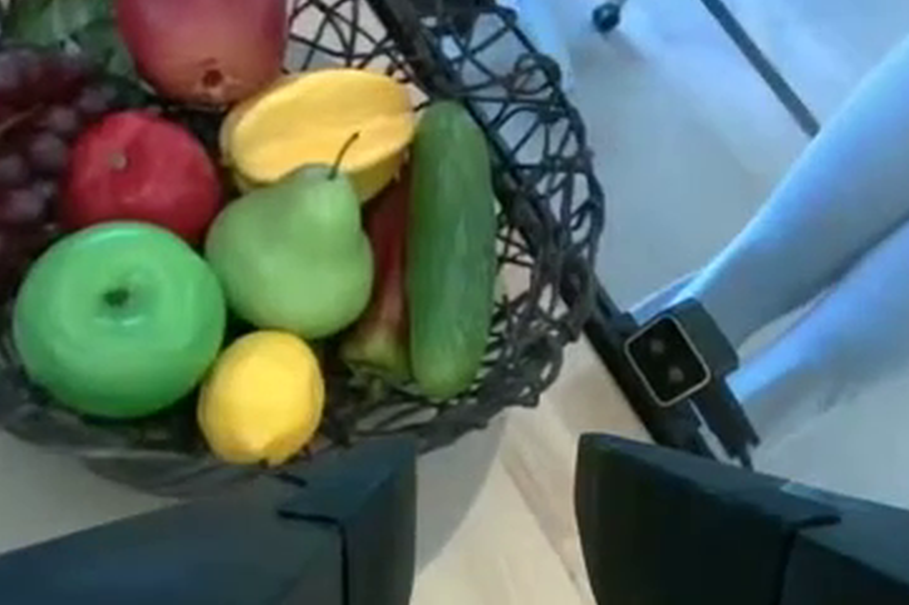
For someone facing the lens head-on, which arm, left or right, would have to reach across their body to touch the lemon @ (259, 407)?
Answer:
left
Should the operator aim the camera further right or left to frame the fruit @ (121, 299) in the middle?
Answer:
left
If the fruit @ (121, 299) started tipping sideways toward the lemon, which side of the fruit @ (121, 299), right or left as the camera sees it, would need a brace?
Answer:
right
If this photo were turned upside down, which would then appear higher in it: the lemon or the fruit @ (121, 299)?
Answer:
the lemon
